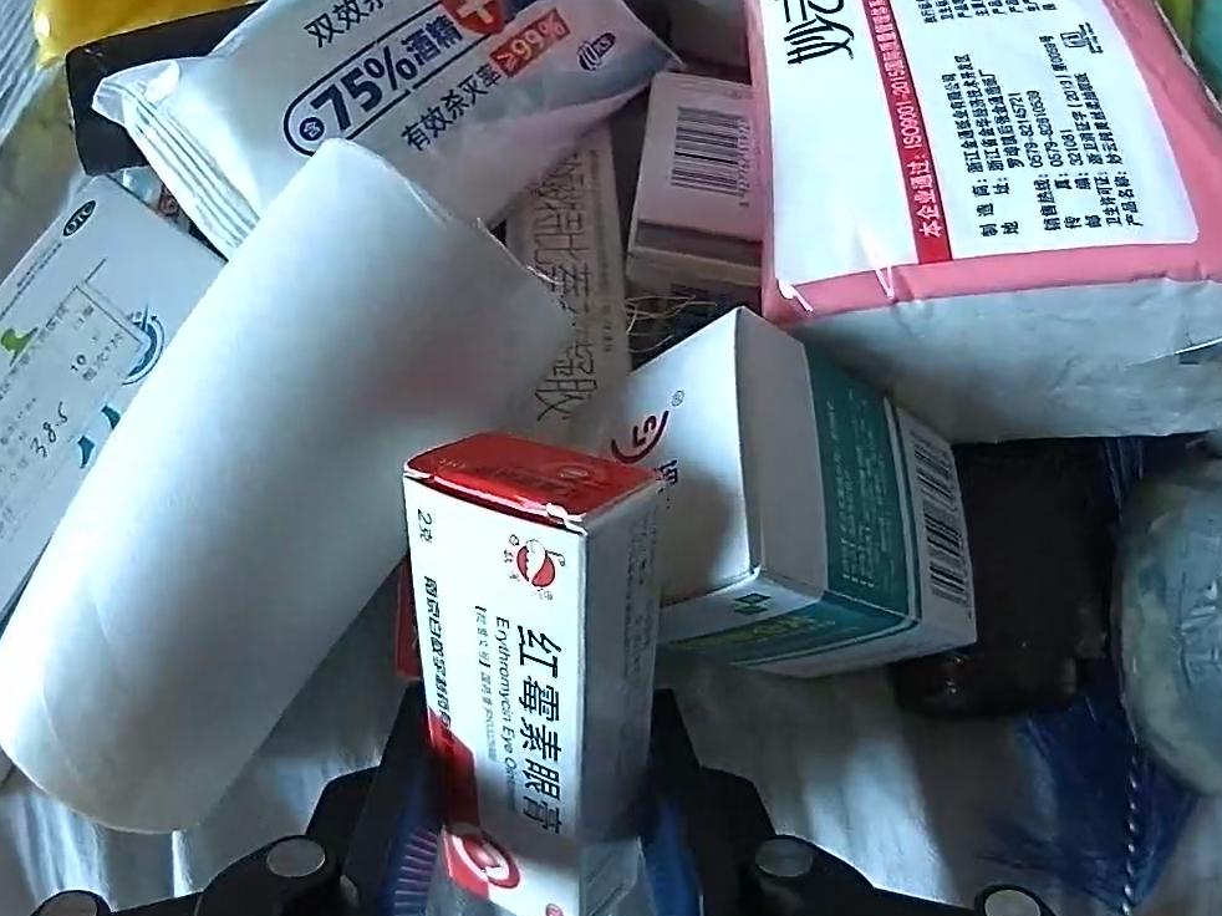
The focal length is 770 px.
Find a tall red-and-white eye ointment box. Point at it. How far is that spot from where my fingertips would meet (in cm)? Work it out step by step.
Where the fingertips would meet: pixel (540, 710), depth ≈ 13.1 cm
Tall red-and-white eye ointment box: pixel (543, 632), depth ≈ 8.3 cm
Forward = object depth - fingertip depth = 8.3 - 13.1 = -4.8 cm
Right of the fingertips ≈ 0.0 cm
Down from the fingertips ≈ -2.1 cm
Total distance = sqrt(forward^2 + right^2 + down^2) = sqrt((-4.8)^2 + 0.0^2 + (-2.1)^2) = 5.2 cm
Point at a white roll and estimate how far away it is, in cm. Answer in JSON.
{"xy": [259, 508], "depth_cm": 8.9}
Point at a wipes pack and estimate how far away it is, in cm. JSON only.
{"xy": [421, 46], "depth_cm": 12.0}
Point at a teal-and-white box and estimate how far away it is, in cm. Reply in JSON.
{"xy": [805, 508], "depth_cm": 8.7}
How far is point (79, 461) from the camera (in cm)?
12.3
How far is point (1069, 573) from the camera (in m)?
0.111
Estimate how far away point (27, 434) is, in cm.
12.5
